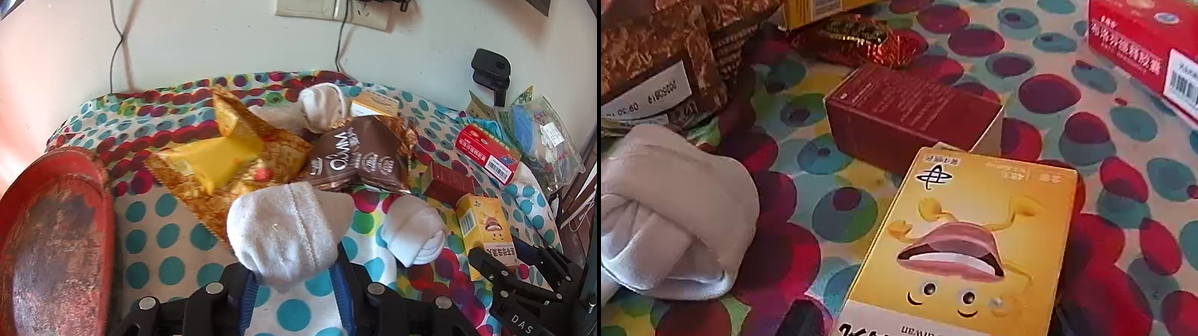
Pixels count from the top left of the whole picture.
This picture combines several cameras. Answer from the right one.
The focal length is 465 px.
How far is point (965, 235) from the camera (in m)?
0.121
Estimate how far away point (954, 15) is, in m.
0.258
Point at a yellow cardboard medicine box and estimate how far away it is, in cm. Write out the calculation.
Position in the image: (953, 297)
Edges: (861, 268), (1050, 325)
Span in pixels = sqrt((1050 - 861)^2 + (325 - 268)^2) = 197 px
Physical span ≈ 4.9 cm
Distance = focal length * physical span / span in pixels = 465 * 4.9 / 197 = 11.6 cm
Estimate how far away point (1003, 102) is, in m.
0.204
